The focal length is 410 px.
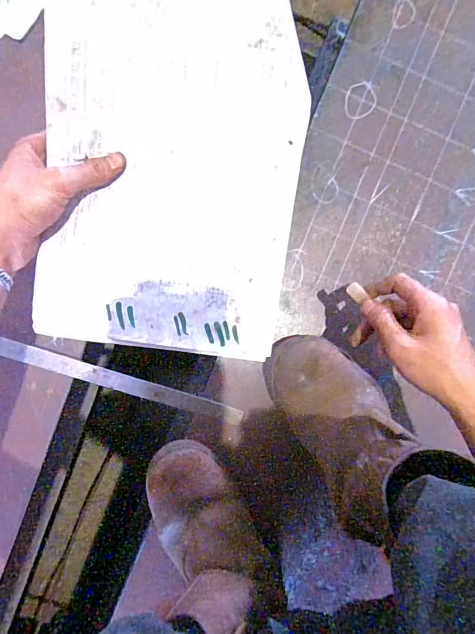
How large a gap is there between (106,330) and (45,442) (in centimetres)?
22.7

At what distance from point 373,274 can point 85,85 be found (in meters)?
0.360

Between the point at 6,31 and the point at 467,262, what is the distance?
0.588 meters

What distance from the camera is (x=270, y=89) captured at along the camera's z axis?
0.358 m

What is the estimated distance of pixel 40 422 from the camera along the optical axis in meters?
0.478

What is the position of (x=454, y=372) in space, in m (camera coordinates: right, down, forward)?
(0.179, 0.049, 0.353)

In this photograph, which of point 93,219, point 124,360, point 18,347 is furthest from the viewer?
point 124,360

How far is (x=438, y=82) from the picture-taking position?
20.85 inches

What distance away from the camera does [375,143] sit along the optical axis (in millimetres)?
520

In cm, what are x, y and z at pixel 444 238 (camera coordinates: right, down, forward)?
(24.6, -8.9, 52.9)

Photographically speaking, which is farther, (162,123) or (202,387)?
(202,387)

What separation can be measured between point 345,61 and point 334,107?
5.1 cm

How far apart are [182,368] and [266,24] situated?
33.7 centimetres

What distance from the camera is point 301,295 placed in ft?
1.665

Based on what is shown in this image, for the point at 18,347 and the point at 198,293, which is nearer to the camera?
the point at 198,293

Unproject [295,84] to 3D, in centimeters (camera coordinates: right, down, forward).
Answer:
(4.5, -18.4, 35.8)

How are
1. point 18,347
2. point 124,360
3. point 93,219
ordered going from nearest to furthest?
1. point 93,219
2. point 18,347
3. point 124,360

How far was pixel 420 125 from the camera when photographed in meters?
0.526

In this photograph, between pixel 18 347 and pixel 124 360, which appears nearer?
pixel 18 347

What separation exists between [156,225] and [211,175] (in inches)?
2.53

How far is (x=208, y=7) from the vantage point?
33.7 cm

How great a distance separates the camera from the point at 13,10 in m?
0.471

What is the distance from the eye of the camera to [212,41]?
34.4 cm
